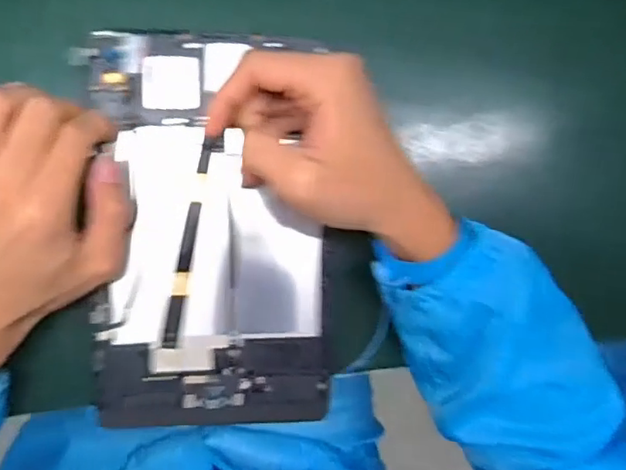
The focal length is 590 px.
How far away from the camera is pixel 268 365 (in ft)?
1.289

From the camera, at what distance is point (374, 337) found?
1.354ft

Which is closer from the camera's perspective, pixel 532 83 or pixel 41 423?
pixel 41 423

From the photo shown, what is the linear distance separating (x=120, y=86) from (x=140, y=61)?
0.86 inches

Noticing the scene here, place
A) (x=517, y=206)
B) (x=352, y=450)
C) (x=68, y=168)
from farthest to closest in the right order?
(x=517, y=206), (x=352, y=450), (x=68, y=168)

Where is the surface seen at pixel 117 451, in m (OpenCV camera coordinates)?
(-0.167, 0.185, 0.504)

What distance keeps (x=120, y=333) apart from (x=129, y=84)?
15.6 centimetres

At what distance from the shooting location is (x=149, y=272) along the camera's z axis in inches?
14.89

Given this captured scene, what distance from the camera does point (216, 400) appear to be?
0.385m

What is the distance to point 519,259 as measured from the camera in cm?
35.8

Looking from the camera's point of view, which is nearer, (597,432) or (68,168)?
(68,168)

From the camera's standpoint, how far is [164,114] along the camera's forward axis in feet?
1.240

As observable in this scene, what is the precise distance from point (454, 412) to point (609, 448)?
10.2cm

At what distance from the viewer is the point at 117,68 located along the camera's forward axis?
36.8 cm

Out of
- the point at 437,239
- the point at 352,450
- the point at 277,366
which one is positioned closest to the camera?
the point at 437,239

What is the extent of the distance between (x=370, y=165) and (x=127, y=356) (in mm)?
201

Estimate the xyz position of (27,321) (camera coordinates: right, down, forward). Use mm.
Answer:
(-168, 51, 347)

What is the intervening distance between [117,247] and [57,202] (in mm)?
49

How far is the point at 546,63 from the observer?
100.2cm

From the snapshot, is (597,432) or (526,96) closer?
(597,432)

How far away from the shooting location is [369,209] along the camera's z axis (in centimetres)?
33.1

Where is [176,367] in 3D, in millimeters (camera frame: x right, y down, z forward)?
(-89, 86, 384)

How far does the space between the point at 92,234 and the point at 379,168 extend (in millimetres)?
167
